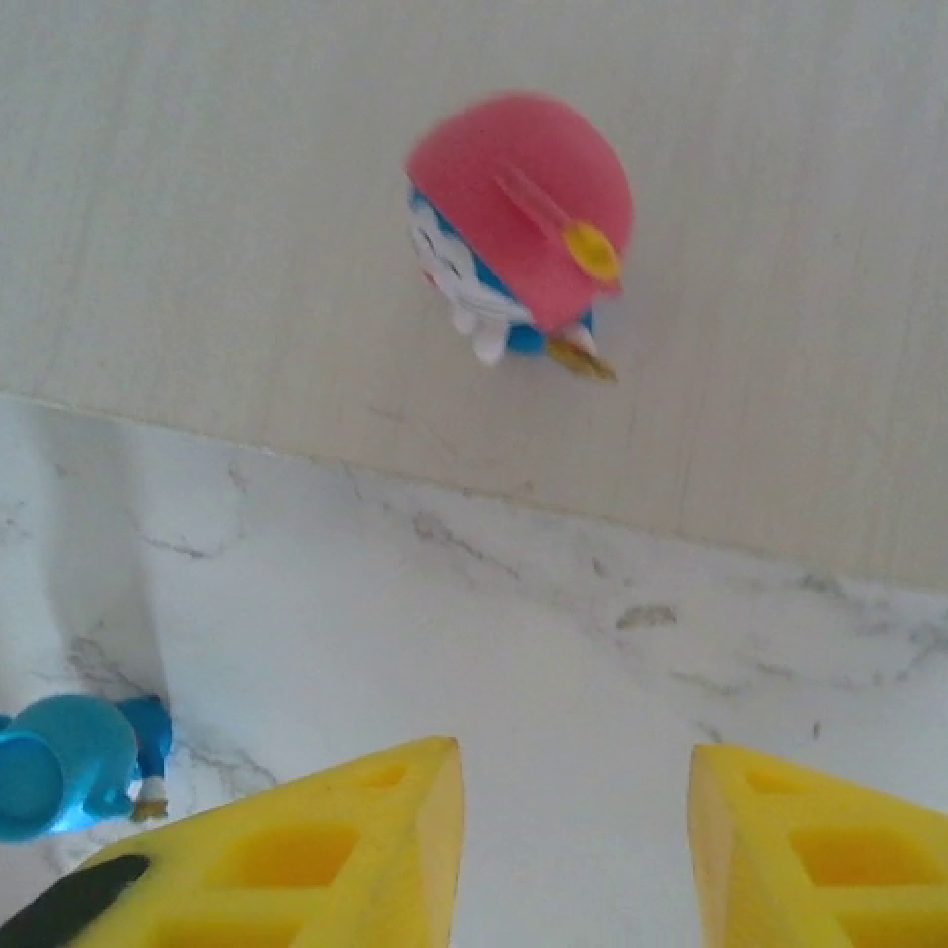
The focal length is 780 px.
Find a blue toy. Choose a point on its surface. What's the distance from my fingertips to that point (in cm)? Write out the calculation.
Where the fingertips would meet: pixel (577, 780), depth ≈ 9.3 cm
Blue toy: pixel (48, 771), depth ≈ 15.6 cm
Forward = object depth - fingertip depth = 15.6 - 9.3 = 6.3 cm
Right of the fingertips ≈ -10.7 cm
Down from the fingertips ≈ 2.3 cm
Total distance = sqrt(forward^2 + right^2 + down^2) = sqrt(6.3^2 + (-10.7)^2 + 2.3^2) = 12.6 cm
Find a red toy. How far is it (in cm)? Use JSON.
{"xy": [522, 206], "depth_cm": 8.7}
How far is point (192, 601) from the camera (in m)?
0.199
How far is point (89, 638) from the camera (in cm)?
20.0
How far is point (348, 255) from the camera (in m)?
0.134
